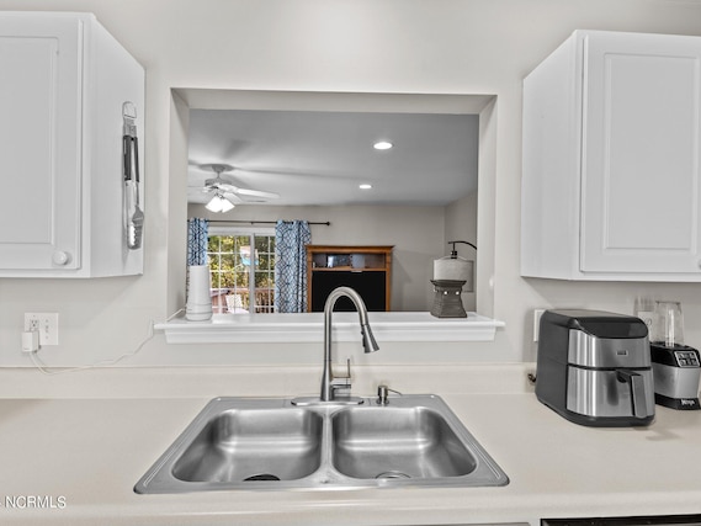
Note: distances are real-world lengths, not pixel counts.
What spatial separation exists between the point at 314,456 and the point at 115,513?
59cm

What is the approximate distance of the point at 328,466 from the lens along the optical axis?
1010 mm

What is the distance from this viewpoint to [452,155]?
384cm

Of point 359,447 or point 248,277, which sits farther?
point 248,277

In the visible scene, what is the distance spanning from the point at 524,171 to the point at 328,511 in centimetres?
123

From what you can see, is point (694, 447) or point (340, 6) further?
point (340, 6)

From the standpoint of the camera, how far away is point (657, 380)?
1411 mm

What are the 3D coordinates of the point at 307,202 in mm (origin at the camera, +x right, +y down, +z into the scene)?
(-665, -932, 6765)

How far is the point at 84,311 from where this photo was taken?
4.83ft

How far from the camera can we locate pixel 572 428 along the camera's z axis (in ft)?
3.98

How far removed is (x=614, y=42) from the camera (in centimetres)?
123

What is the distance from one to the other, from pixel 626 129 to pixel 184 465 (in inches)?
58.3

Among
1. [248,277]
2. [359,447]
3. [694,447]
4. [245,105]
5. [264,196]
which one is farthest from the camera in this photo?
[248,277]

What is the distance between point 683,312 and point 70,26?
2.13 meters

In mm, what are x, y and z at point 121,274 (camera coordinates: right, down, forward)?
(-686, 33, 1312)

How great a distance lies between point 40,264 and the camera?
3.69 feet

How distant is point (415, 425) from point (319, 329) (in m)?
0.44

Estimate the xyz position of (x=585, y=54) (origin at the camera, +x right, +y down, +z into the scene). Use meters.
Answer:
(0.66, -0.58, 1.23)

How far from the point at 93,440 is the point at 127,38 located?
126 centimetres

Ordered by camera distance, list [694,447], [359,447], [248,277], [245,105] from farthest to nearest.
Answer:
1. [248,277]
2. [245,105]
3. [359,447]
4. [694,447]

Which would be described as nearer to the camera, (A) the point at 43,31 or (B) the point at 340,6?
(A) the point at 43,31

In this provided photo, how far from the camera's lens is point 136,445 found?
1.09m

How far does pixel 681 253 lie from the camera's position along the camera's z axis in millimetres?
1259
